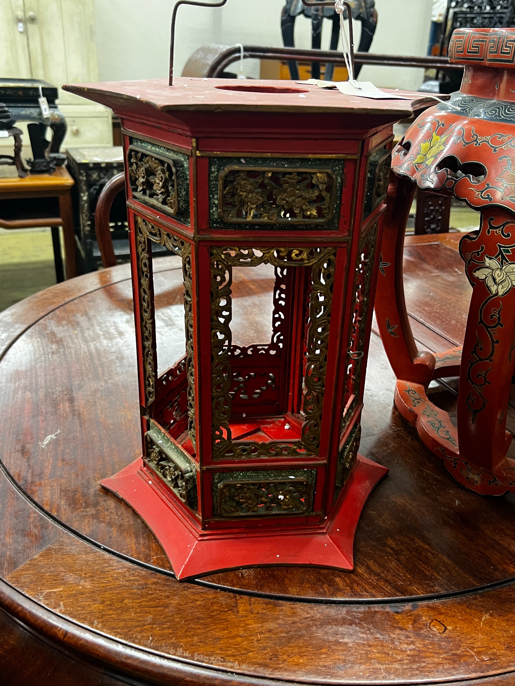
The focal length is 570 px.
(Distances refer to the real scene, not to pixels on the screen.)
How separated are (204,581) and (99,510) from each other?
0.59ft

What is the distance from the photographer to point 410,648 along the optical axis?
1.81 feet

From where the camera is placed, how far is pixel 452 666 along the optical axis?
534mm

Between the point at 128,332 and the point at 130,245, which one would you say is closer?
the point at 130,245

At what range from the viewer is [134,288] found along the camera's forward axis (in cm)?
69

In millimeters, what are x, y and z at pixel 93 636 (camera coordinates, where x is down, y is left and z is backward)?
(282, 158, -551)

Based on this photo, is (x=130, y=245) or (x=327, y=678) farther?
(x=130, y=245)

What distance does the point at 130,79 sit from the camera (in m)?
4.40

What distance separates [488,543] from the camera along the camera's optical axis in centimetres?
70

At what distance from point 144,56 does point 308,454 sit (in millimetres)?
4199

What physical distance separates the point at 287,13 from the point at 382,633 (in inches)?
128

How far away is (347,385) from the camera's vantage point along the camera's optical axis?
814 millimetres

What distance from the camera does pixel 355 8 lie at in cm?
294

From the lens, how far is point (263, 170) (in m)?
0.52

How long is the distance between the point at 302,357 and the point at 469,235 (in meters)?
0.34

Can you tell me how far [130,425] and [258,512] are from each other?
318 mm

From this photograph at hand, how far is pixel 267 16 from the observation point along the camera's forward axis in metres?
4.37

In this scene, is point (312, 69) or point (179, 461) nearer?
point (179, 461)

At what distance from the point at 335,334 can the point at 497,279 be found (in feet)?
0.70

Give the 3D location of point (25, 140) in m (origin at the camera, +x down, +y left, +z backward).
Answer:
(-1.30, 1.49, -3.67)

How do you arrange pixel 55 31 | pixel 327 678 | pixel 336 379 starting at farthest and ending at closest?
pixel 55 31, pixel 336 379, pixel 327 678

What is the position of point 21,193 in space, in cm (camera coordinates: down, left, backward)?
(-68, 107, -261)

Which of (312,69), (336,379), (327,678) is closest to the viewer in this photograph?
(327,678)
